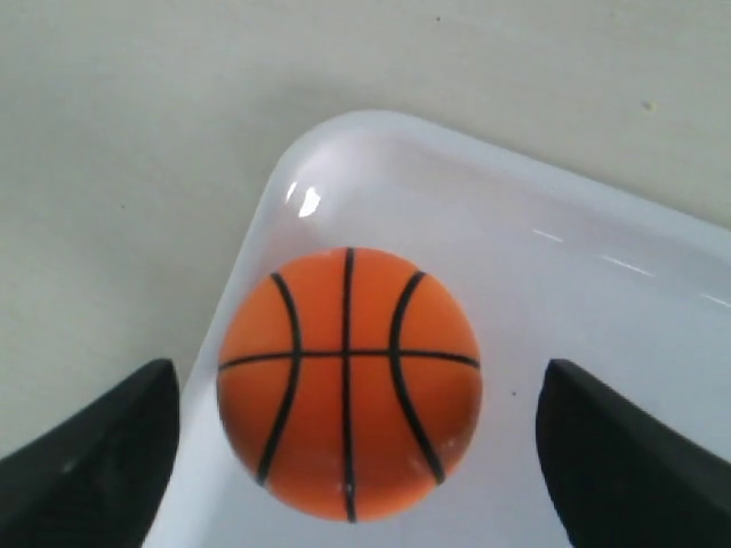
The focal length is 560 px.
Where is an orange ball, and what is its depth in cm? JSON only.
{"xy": [351, 379], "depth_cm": 10.3}
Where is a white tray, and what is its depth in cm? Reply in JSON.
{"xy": [562, 265], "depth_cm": 14.6}
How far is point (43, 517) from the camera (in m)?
0.07
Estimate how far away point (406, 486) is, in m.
0.10
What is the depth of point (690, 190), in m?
0.14
